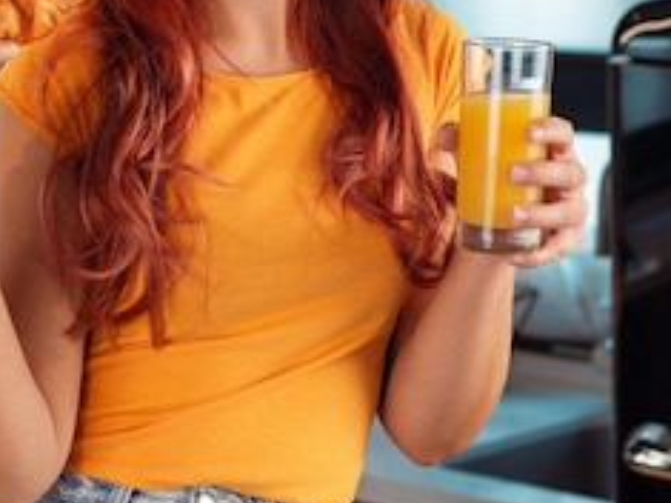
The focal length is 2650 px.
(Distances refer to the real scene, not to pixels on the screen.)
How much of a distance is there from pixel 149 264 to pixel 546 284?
77.2 inches

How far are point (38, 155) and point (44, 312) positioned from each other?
0.43ft

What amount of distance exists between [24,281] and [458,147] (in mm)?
374

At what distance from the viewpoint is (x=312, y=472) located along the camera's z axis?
220 cm

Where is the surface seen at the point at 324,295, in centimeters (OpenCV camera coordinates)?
(-1, 4, 224)

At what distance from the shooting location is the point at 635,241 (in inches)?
118

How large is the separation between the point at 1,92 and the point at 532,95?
459mm

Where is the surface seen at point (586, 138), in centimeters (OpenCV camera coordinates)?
(38, -17, 402)

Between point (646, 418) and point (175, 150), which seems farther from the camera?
point (646, 418)

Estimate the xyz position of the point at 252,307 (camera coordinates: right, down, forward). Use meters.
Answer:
(-0.07, 0.05, 2.20)

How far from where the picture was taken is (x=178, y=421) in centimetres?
216

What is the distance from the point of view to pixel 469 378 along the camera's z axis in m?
2.29

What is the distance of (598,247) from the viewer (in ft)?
13.2

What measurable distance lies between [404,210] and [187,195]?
190mm

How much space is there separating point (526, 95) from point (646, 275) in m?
0.98

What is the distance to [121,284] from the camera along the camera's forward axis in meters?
2.15

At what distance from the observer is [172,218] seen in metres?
2.17

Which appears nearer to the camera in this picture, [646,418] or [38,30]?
[38,30]

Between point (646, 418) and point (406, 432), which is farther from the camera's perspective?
point (646, 418)

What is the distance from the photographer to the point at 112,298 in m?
2.16

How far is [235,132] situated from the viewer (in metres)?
2.23
